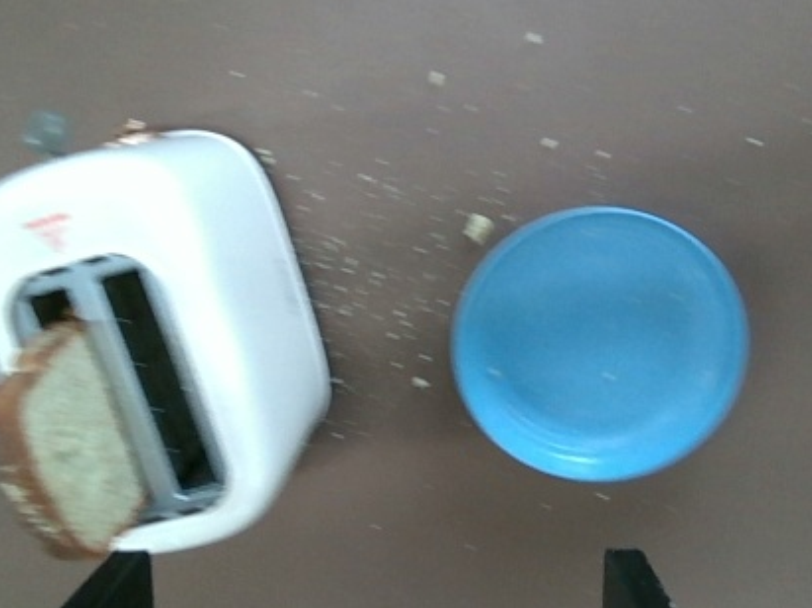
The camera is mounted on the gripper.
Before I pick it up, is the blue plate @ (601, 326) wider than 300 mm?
no
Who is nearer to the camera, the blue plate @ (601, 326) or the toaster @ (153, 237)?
the toaster
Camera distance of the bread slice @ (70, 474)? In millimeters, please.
360 mm
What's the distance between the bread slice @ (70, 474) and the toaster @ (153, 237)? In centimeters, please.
11.9 cm
